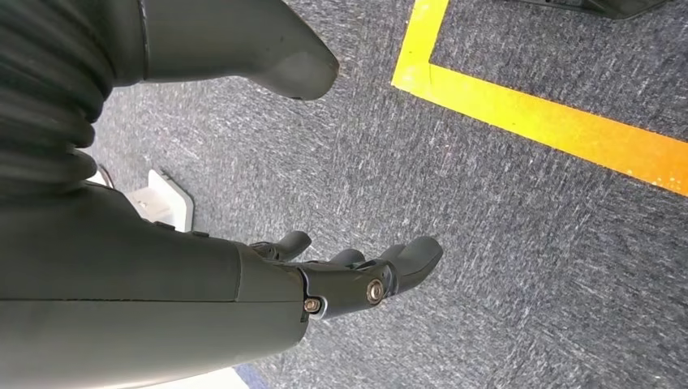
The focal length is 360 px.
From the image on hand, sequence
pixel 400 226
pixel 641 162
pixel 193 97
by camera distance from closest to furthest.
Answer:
1. pixel 641 162
2. pixel 400 226
3. pixel 193 97

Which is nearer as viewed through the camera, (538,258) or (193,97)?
(538,258)

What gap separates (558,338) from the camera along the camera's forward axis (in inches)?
18.59

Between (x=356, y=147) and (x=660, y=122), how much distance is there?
1.279 feet

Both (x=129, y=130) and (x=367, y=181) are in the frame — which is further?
(x=129, y=130)

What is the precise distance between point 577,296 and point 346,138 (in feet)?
1.32

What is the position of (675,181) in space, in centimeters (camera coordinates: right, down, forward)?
(35.1, -1.3, 38.1)

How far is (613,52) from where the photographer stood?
0.40 metres

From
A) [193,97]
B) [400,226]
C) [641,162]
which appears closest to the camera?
[641,162]

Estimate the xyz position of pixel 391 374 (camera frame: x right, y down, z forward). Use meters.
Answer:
(0.083, 0.317, 0.634)

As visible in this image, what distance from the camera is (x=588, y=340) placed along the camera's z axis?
452 mm

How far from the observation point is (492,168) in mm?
490

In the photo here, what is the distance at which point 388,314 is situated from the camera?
62.2 cm

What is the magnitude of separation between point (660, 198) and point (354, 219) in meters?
0.41

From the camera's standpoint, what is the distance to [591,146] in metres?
0.42

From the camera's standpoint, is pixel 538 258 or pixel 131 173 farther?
pixel 131 173

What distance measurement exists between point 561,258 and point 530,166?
12.3cm

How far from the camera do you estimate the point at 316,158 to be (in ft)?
2.18

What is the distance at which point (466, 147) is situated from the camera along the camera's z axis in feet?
1.66

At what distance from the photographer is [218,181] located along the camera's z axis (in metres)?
0.85

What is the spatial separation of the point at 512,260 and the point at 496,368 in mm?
168

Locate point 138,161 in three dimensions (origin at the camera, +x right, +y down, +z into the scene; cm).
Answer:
(-60.1, -9.3, 105.6)

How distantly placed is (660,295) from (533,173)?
18.9cm
